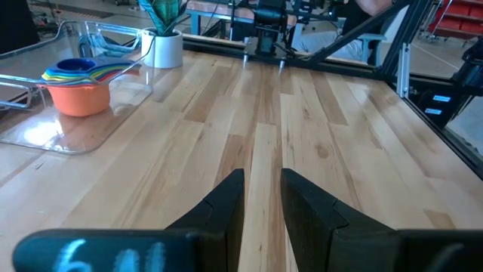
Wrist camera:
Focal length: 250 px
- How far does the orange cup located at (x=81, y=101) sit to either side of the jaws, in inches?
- Left 10.0 in
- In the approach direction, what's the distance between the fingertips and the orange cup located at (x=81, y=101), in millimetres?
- Roughly 263 mm
